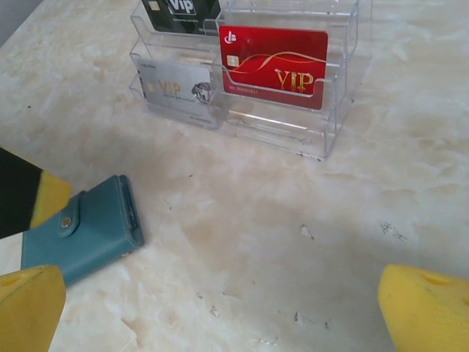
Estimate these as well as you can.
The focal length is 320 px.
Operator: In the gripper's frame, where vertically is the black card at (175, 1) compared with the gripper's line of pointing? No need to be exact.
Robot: 8 cm up.
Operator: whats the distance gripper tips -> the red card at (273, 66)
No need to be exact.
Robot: 18 cm.
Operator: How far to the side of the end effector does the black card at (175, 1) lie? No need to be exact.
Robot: 4 cm to the left.
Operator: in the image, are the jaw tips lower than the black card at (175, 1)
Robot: Yes.
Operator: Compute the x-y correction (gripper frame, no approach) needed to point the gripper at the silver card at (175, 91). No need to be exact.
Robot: 4 cm to the left, 0 cm up.
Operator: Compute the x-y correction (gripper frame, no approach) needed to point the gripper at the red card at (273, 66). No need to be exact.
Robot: 4 cm to the right, 3 cm up.
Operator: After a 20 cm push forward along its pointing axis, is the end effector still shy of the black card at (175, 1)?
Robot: Yes.
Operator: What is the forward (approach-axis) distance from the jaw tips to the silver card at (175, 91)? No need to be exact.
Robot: 22 cm.
